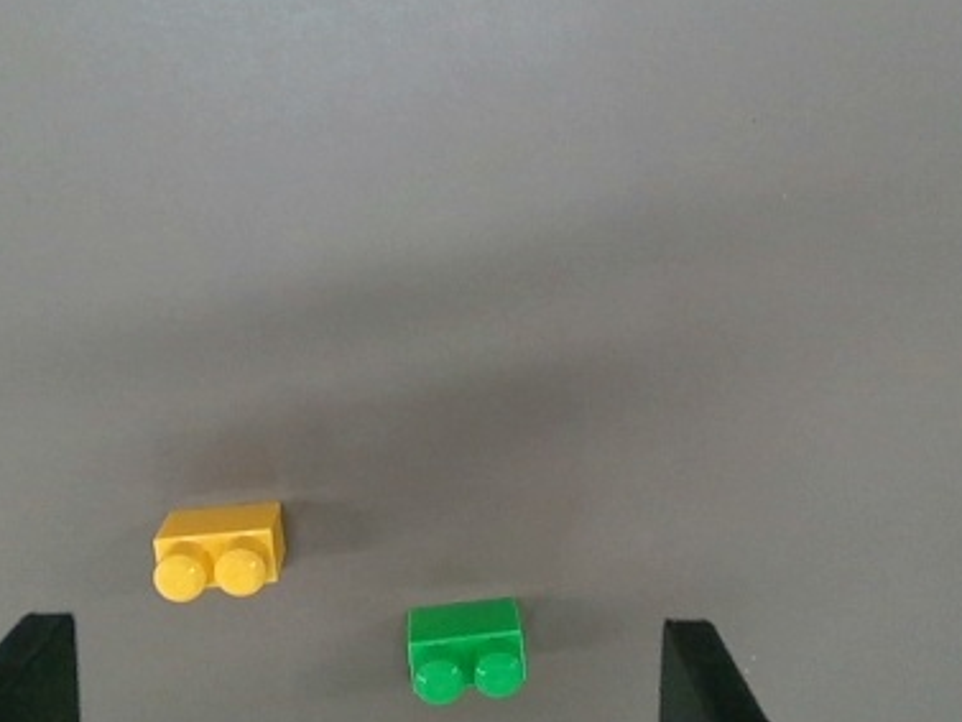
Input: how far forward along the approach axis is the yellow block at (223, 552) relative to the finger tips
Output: Counting only the direction the gripper points, the yellow block at (223, 552) is ahead of the jaw tips by 34.4 centimeters.
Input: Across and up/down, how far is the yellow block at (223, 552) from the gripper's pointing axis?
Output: To center the yellow block at (223, 552) on the tool axis, the gripper moves 10.2 centimeters to the left and 11.9 centimeters down.
